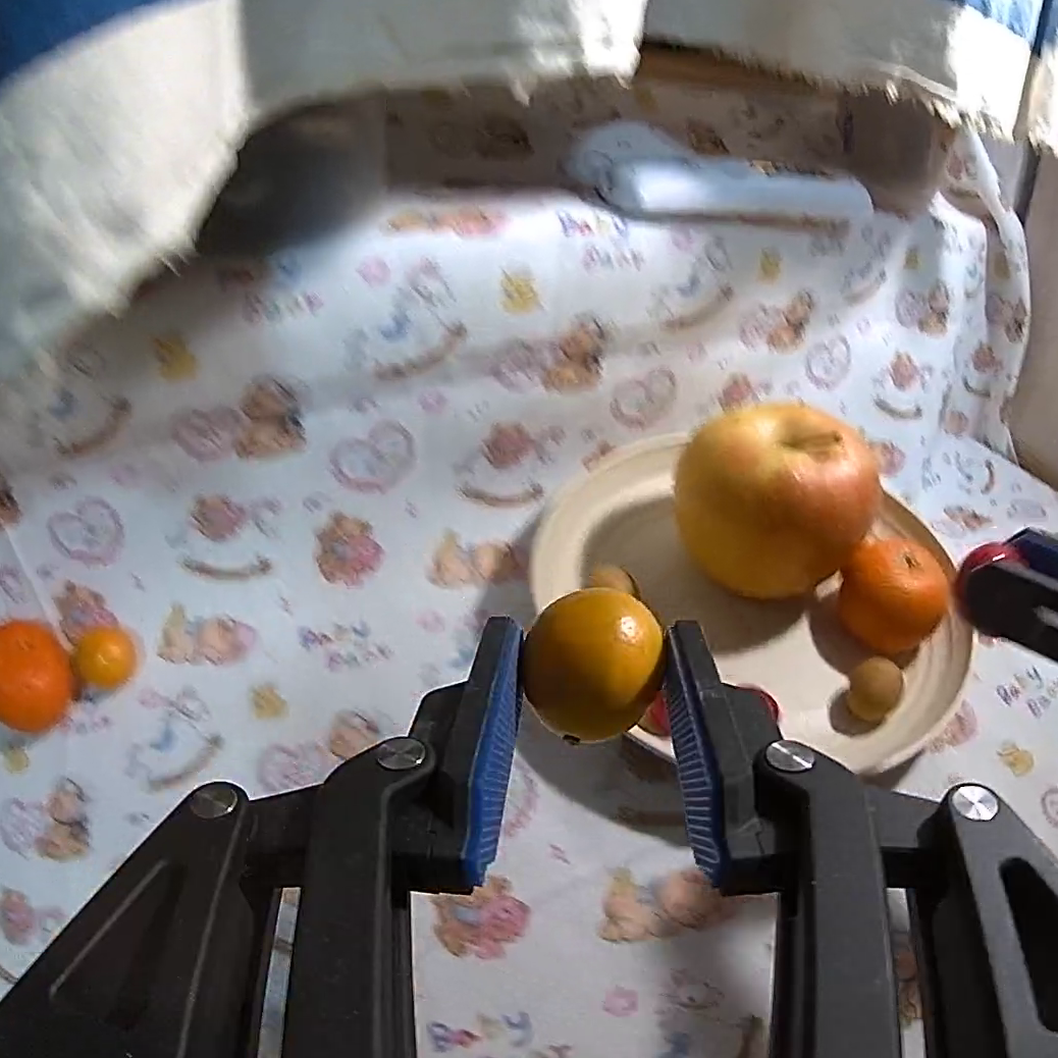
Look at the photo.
**To set a block down between the small yellow fruit @ (591, 656) and the smaller orange fruit @ (897, 592) in the image, which side of the smaller orange fruit @ (897, 592) should it go on, right or left?**
Left.

**If the image were flipped horizontally, which would be further left, the small yellow fruit @ (591, 656) or the smaller orange fruit @ (897, 592)?**
The smaller orange fruit.

**A gripper starting at the camera moves straight at a fixed speed. Which of the smaller orange fruit @ (897, 592) or the small yellow fruit @ (591, 656) takes less time to reach?**
The small yellow fruit.

